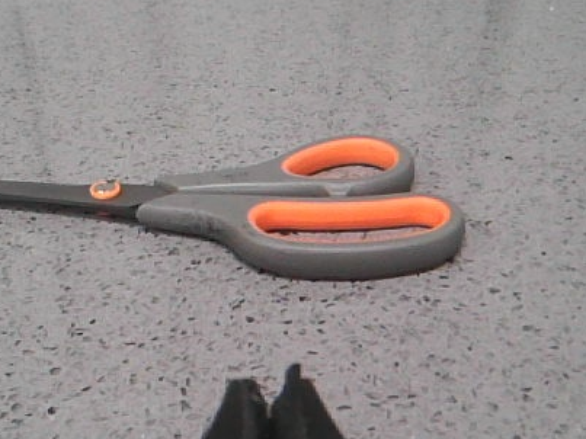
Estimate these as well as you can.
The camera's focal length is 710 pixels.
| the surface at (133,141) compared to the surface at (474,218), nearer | the surface at (474,218) |
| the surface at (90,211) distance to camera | 24.8 cm |
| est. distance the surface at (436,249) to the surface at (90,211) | 11.8 cm |
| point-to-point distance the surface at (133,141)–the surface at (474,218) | 14.1 cm |
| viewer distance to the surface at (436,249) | 21.6 cm |
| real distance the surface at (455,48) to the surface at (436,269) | 18.8 cm |
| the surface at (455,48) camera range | 37.3 cm |
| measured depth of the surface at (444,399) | 17.6 cm |
